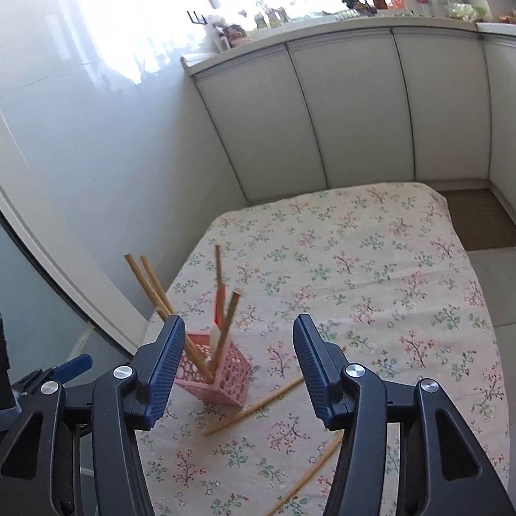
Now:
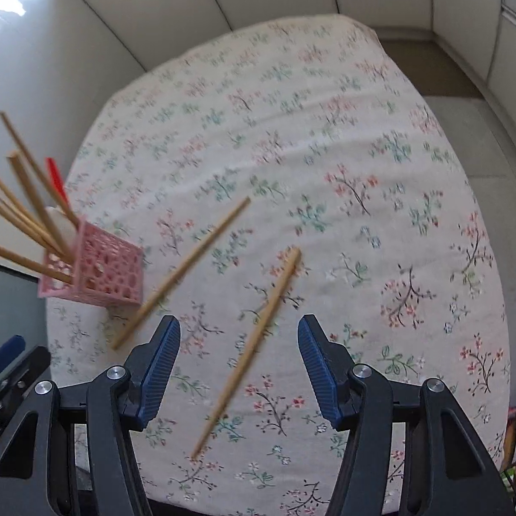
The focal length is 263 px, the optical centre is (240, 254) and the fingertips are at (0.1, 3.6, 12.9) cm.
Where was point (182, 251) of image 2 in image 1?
[287, 376]
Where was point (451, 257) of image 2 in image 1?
[474, 395]
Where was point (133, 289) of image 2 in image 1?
[241, 395]
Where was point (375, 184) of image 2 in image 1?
[432, 346]
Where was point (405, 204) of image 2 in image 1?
[449, 360]
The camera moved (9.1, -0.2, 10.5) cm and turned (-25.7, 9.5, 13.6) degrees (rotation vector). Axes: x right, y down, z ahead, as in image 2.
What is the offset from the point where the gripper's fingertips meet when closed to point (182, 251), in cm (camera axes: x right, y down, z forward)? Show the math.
Match in image 1: (287, 376)
Lens distortion: too large to triangulate
Depth by eye ≈ 28.8 cm
Right of the camera ≈ -6.5 cm
Down from the camera ≈ -0.3 cm
From the fingertips = (right, down, depth) − fingertips = (-6.5, -0.3, 28.8) − (0.1, 3.6, 12.9) = (-6.6, -3.9, 15.9) cm
If I closed now, would that point be between the fingertips? no
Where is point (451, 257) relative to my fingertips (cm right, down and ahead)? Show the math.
Match in image 1: (474, 395)
Lens distortion: too large to triangulate
Depth by eye ≈ 18.4 cm
Right of the camera ≈ 19.5 cm
Down from the camera ≈ 0.3 cm
From the fingertips = (right, down, depth) − fingertips = (19.5, 0.3, 18.4) − (0.1, 3.6, 12.9) = (19.4, -3.3, 5.5) cm
If I closed now, would that point be between the fingertips? no
